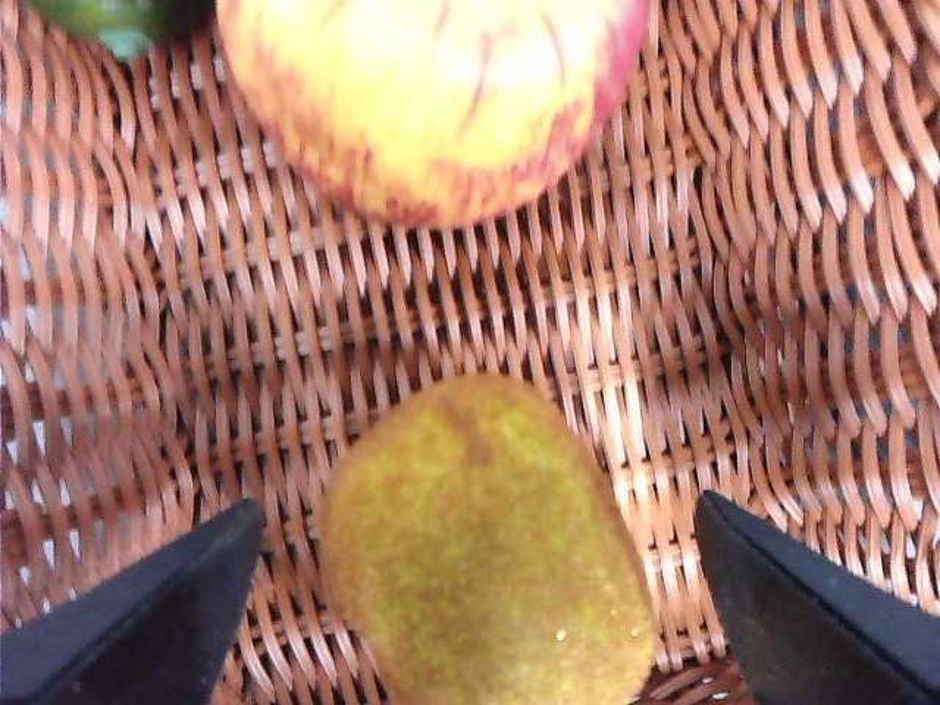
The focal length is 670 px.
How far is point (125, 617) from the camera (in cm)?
8.4
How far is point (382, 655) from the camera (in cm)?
11.4
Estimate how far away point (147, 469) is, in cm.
14.5
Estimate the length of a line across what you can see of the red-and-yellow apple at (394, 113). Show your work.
Physical size ≈ 5.8 cm
Edge pixels: (254, 113), (608, 113)
Size in pixels = 608 - 254 = 354 px
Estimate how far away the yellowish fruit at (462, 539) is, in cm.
12.0
